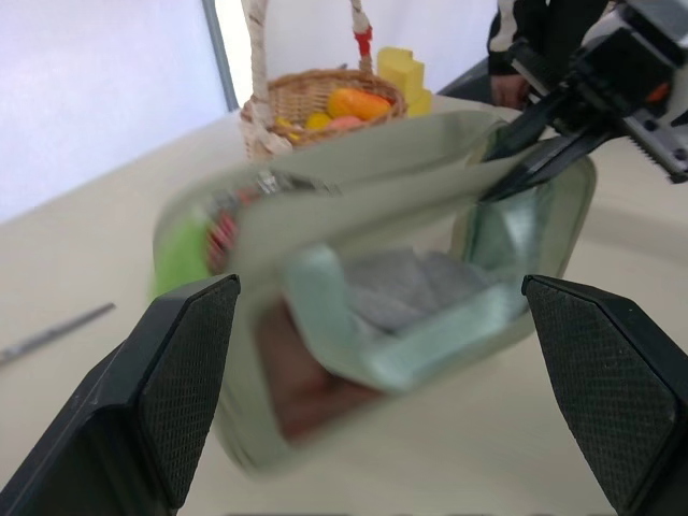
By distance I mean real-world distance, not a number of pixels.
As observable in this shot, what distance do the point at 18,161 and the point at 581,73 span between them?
0.783 metres

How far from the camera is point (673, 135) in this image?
0.698 ft

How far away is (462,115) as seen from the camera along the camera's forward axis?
255mm

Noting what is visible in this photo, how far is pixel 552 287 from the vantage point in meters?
0.094

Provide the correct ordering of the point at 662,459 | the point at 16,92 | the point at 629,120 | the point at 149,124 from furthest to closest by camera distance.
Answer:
the point at 149,124, the point at 16,92, the point at 629,120, the point at 662,459

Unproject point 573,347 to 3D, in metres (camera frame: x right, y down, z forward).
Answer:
(0.045, 0.017, 0.083)

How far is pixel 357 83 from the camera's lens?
1.836 ft

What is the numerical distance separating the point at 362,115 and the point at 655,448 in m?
0.502

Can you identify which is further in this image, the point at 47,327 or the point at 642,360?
the point at 47,327

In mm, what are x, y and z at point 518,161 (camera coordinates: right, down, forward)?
(90, -51, 217)

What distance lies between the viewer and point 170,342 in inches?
2.62

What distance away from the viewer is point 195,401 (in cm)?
7.5

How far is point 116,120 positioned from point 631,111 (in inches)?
31.35

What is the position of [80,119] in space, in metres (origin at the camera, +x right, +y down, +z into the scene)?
(-0.449, -0.238, 0.709)

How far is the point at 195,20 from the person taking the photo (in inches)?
31.08

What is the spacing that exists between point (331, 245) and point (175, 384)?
0.112 meters

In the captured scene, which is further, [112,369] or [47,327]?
[47,327]

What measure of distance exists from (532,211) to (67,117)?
0.756 meters

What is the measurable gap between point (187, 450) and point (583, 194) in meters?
0.247

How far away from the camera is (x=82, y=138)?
720 mm

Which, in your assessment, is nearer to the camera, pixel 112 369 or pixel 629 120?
pixel 112 369

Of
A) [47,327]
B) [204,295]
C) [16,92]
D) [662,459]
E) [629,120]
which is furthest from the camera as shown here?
[16,92]

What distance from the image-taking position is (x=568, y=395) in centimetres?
8.5
